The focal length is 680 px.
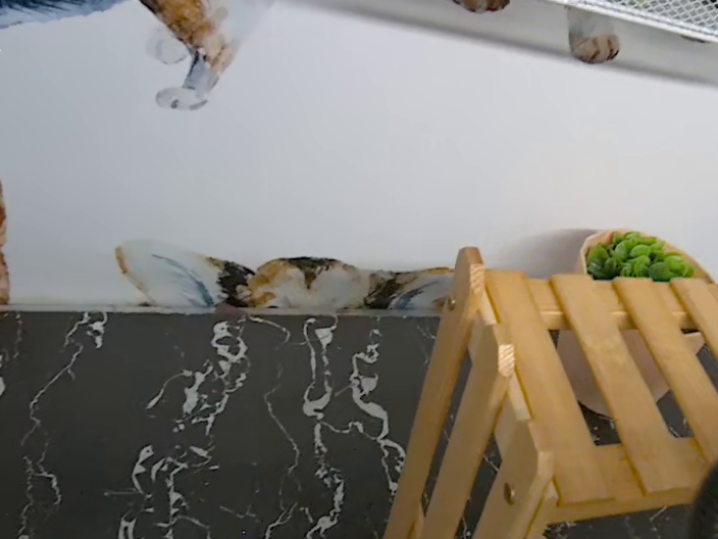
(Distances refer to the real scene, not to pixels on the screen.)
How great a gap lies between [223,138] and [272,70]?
0.206 feet

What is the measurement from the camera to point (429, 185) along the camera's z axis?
0.605 meters

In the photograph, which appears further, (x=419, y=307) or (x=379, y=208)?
(x=419, y=307)

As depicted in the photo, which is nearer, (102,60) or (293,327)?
(102,60)

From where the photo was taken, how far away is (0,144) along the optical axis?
21.75 inches

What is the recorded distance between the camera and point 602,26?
534 mm

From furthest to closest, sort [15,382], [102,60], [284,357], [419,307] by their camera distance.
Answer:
[419,307], [284,357], [15,382], [102,60]

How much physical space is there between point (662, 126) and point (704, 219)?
0.445 feet

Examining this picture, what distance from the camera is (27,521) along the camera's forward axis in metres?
0.483

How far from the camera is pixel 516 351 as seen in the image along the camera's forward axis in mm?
232

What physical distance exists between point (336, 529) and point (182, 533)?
94 mm

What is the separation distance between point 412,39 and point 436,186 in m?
0.123

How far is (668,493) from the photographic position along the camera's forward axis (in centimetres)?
19.7

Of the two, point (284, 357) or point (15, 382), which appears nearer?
point (15, 382)

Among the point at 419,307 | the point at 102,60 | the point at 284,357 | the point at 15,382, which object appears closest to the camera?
the point at 102,60

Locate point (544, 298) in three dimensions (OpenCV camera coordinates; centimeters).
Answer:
(7.2, 1.1, 25.8)

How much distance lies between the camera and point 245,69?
0.533m

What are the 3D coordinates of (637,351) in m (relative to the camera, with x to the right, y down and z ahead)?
(0.113, 0.031, 0.260)

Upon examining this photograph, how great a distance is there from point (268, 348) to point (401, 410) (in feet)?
0.391

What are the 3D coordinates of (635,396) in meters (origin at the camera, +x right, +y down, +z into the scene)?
(0.095, 0.041, 0.221)

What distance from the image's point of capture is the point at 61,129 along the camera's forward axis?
54.9 centimetres

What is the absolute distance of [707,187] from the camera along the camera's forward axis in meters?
0.641

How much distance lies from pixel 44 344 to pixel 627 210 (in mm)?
498
